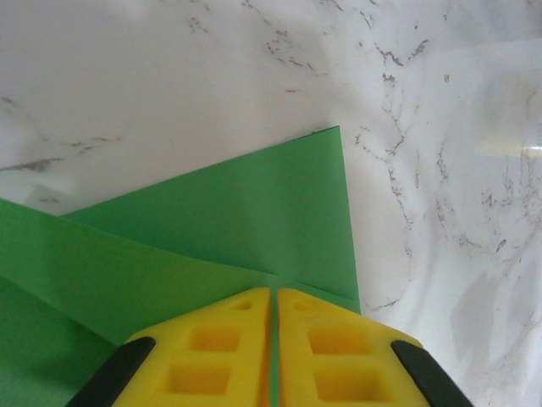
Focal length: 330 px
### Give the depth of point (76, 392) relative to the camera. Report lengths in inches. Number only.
2.6

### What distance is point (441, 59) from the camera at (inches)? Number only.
5.0

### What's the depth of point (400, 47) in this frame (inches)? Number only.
4.4

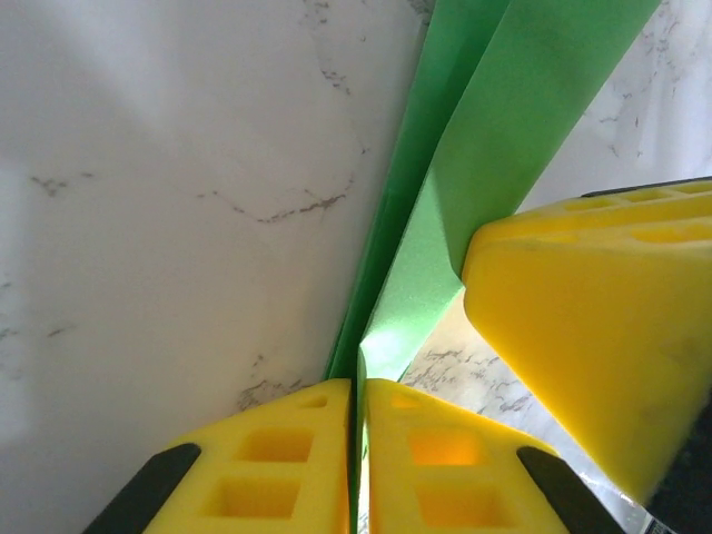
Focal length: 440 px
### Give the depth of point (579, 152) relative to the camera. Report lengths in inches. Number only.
5.8

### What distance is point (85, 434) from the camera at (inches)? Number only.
2.4

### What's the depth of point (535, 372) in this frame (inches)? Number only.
2.7

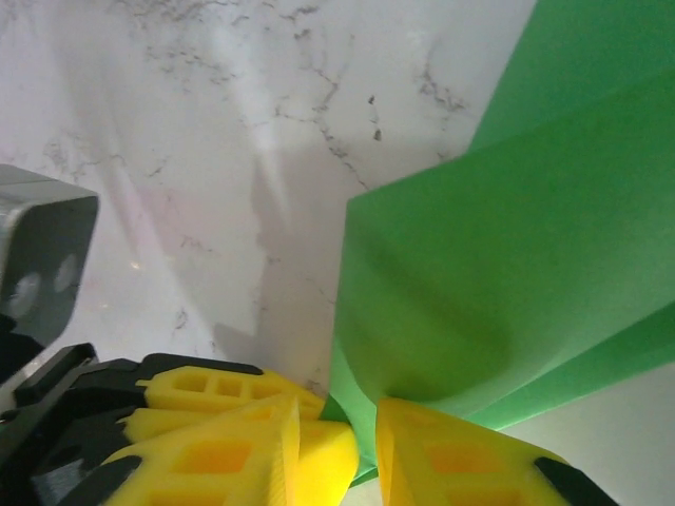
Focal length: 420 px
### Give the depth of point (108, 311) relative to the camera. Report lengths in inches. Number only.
9.8

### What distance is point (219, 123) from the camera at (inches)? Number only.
6.3

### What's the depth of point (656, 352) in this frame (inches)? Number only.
3.0

